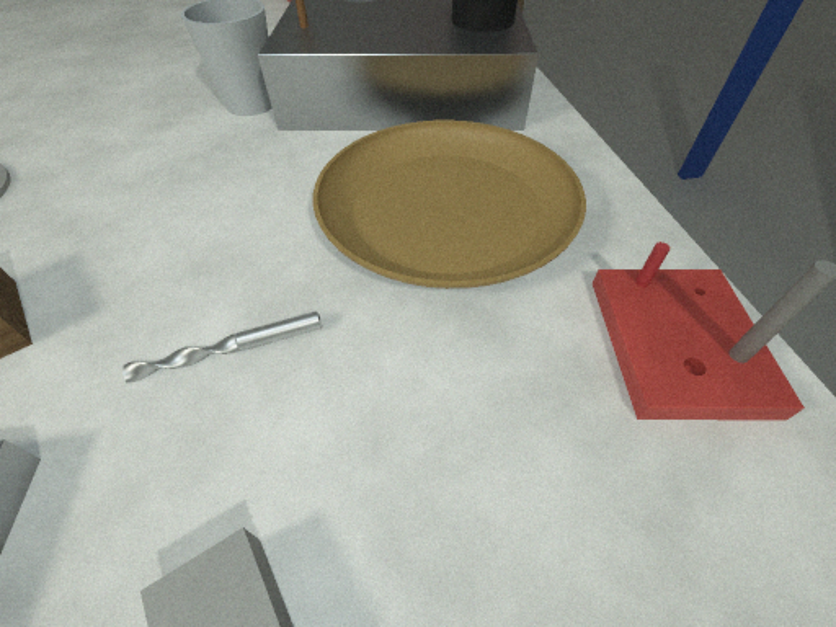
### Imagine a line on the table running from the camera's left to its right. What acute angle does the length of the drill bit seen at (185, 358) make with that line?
20°

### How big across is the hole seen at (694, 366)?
10 millimetres

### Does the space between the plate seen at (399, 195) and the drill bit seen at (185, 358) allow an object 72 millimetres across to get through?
no

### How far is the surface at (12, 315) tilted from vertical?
0°

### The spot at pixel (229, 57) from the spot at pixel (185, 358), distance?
264 millimetres

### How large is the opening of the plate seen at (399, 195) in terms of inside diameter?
170 millimetres

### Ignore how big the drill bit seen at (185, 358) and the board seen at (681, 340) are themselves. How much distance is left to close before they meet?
155 millimetres

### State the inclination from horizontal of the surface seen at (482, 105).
90°

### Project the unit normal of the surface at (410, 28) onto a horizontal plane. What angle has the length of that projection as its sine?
0°

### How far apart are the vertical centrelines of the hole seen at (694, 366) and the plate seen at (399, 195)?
175 millimetres

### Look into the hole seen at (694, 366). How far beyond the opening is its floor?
7 millimetres

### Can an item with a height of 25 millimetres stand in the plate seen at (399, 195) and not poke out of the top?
no

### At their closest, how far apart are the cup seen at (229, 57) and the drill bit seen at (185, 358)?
250 millimetres

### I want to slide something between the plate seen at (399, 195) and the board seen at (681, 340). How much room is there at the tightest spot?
21 millimetres

